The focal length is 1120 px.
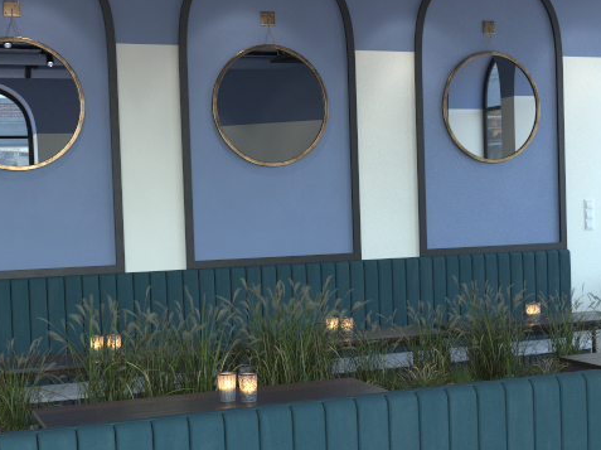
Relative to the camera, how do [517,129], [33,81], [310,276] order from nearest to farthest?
[33,81] → [310,276] → [517,129]

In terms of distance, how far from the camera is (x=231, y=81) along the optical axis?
7.84m

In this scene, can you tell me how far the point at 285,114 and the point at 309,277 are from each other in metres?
1.18

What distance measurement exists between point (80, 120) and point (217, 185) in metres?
1.02

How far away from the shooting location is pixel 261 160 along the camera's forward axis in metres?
7.92

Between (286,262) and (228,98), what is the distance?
122 cm

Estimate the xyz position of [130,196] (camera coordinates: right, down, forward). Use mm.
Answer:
(-1137, -193, 7628)

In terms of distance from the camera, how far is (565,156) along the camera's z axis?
876 cm

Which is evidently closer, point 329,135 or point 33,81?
point 33,81

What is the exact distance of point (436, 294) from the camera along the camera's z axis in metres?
8.32

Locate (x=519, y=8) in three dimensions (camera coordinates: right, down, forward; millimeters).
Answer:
(1707, -1688, 8633)

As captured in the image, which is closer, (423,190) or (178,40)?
(178,40)

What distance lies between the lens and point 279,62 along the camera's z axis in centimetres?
796

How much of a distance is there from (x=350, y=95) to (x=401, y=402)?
4750mm

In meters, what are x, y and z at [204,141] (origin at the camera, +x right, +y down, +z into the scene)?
(-0.65, -0.57, 7.80)

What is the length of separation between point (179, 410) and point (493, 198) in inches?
179

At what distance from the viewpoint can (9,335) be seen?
7294 mm

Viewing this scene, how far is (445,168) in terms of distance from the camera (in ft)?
27.6

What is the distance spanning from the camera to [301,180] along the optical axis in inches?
317

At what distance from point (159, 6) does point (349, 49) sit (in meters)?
1.39

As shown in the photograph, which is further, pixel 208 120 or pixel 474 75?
pixel 474 75

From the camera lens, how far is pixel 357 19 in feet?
26.8

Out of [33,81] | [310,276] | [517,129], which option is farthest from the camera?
[517,129]
